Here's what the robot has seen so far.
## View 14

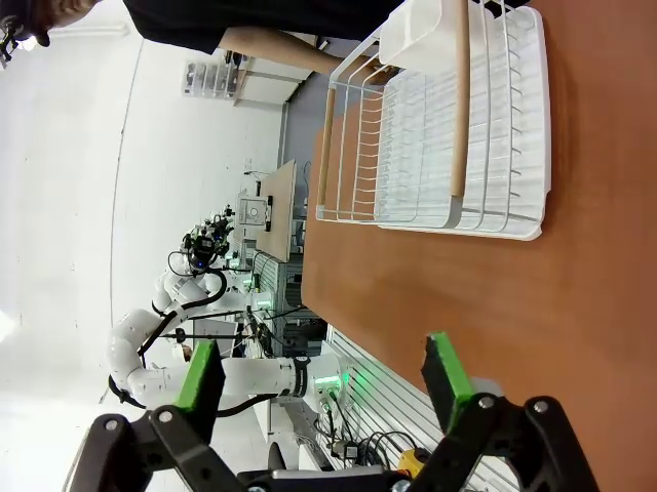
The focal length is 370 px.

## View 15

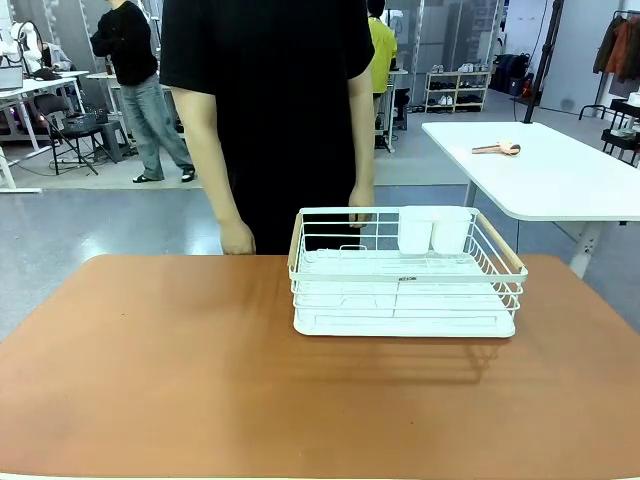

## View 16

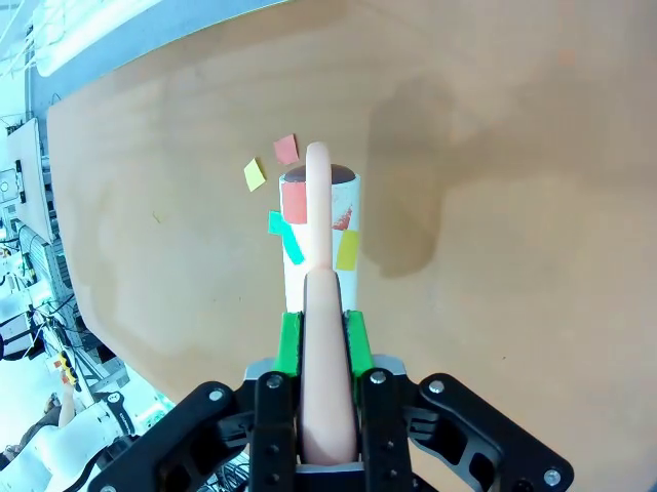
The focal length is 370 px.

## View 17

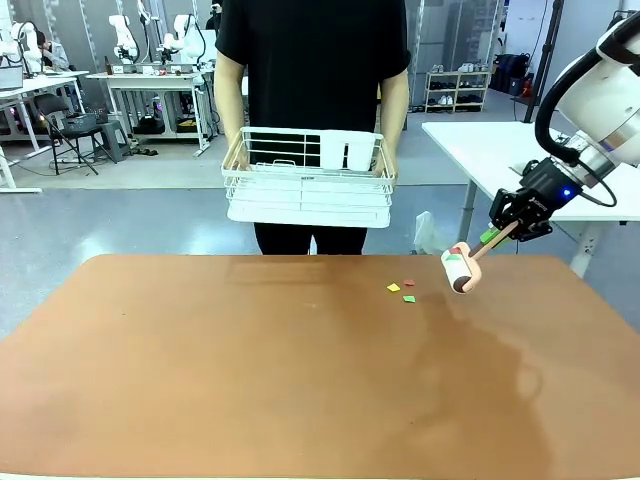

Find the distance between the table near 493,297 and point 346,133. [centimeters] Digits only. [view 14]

67.2

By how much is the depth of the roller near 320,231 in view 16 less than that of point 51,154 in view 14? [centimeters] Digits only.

417.7

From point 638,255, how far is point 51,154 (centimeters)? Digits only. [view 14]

623.8

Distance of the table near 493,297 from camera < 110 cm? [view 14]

Yes.

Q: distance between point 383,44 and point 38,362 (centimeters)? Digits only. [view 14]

655.2

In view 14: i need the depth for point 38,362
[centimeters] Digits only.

447.2

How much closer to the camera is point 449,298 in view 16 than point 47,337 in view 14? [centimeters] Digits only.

426.1

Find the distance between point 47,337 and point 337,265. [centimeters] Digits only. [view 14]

583.4

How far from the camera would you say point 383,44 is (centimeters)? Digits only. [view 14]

48.5

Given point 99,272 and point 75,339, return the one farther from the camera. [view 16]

point 75,339

